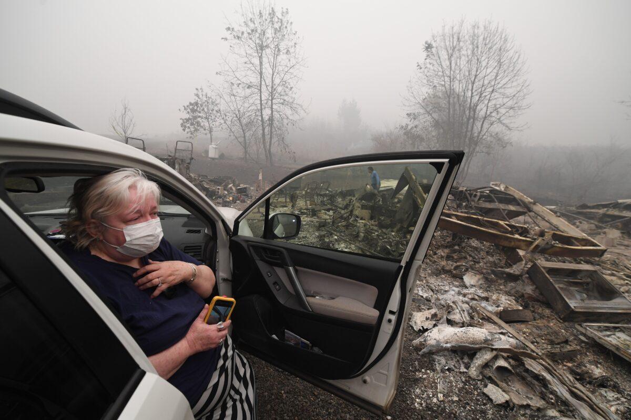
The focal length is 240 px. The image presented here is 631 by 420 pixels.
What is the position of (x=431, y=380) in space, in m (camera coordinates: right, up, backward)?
(1.19, -1.76, -2.48)

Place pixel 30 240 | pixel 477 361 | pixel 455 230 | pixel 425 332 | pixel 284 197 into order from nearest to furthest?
pixel 30 240 → pixel 284 197 → pixel 477 361 → pixel 425 332 → pixel 455 230

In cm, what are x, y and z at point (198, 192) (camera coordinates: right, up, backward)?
(-86, 13, -176)

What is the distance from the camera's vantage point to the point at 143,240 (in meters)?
1.13

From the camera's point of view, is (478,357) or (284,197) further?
(478,357)

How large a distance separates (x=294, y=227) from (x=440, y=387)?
2.20 m

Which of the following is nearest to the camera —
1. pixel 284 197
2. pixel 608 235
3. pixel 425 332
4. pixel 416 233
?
pixel 416 233

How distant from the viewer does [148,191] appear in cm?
115

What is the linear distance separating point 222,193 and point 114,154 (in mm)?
11059

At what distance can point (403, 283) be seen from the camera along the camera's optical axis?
1.51 metres

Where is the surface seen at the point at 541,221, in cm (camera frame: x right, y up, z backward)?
(877, -44, -934)

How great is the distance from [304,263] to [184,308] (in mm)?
900

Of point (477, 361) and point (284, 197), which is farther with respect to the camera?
point (477, 361)

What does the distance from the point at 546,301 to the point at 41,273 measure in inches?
231

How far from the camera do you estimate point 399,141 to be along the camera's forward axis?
2164 centimetres

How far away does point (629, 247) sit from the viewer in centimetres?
760

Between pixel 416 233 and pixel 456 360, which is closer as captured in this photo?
pixel 416 233

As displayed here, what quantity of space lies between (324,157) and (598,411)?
3125 cm

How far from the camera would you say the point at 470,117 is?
19844 millimetres

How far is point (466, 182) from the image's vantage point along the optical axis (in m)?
25.8

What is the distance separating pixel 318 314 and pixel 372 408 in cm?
68

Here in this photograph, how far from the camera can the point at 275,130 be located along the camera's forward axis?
70.2 feet

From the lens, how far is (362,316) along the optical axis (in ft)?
5.60
